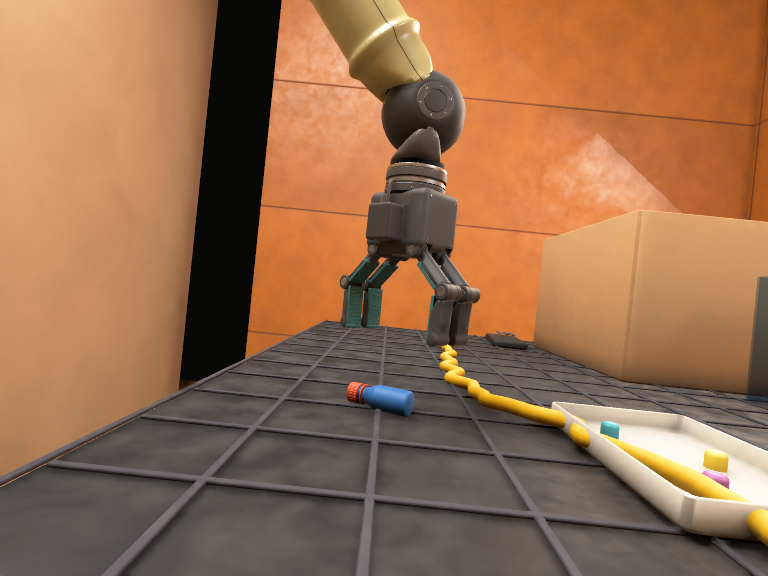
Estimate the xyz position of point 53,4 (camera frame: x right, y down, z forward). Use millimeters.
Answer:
(-945, -811, 1281)

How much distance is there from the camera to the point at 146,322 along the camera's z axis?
6.401 feet

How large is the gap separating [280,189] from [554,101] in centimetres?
135.7

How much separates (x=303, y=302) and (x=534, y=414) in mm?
1756

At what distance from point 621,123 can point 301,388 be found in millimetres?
2179

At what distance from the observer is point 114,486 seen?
25.5cm

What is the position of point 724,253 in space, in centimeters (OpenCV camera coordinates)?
(62.3, -6.3, 81.9)

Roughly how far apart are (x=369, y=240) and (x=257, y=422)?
209 mm

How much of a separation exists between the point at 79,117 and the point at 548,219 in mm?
1886

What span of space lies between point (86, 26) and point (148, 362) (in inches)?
51.34

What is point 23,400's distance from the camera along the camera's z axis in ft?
4.326

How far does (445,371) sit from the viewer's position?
2.391 feet

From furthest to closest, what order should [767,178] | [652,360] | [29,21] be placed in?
[767,178]
[29,21]
[652,360]

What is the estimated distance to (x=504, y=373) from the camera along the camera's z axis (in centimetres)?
76.4

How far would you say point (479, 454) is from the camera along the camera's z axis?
1.191ft

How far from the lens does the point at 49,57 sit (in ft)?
4.220

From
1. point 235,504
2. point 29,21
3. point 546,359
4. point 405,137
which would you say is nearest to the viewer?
point 235,504

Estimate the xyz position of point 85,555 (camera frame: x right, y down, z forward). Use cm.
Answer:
(-12.9, 11.5, 19.3)

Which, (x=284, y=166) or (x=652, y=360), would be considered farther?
(x=284, y=166)

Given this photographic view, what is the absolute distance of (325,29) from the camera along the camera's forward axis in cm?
212.3

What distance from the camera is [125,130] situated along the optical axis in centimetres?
166.9

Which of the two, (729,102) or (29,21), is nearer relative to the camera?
(29,21)

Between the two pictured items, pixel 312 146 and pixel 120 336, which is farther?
pixel 312 146
